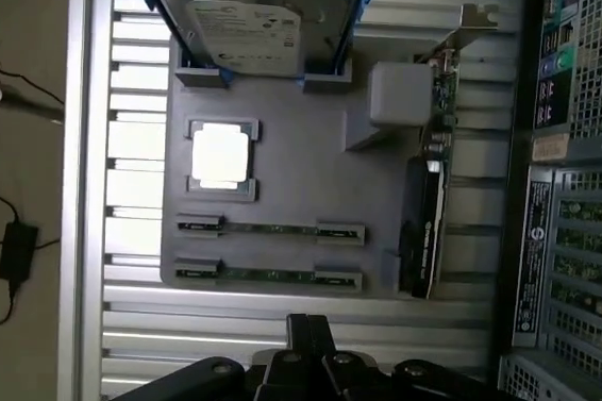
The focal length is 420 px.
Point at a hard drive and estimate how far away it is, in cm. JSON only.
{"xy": [273, 12], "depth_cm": 21.8}
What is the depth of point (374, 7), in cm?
33.6
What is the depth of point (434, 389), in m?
0.095
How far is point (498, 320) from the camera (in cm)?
32.9
